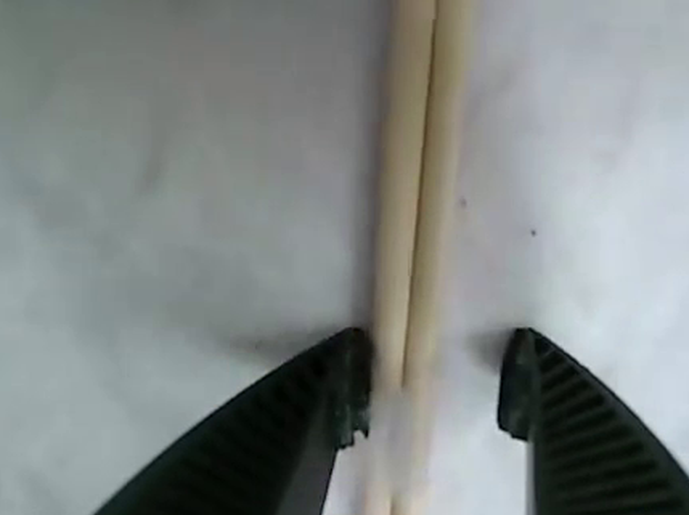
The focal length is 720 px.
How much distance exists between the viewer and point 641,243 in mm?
126

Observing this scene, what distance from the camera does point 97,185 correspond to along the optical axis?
4.98 inches

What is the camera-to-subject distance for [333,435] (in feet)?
0.390

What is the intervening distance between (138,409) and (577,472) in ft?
0.272

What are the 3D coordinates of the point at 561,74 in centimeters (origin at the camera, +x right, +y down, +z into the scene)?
(3.6, -3.0, 11.8)

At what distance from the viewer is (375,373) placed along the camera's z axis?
13.6 cm

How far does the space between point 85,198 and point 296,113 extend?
0.127 feet

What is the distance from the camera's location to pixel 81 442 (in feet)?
0.465

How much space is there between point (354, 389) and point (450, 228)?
33mm

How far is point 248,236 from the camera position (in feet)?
0.422

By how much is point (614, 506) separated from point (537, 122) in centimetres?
6.3

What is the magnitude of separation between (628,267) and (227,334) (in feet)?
0.243

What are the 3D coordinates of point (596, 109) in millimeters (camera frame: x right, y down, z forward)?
(42, -25, 119)

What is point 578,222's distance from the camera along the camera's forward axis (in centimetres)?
12.5

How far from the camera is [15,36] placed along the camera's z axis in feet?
0.391

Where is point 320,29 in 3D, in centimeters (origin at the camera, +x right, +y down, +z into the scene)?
(-0.4, -3.7, 11.7)

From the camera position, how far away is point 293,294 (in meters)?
0.132

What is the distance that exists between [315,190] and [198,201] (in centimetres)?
2.0
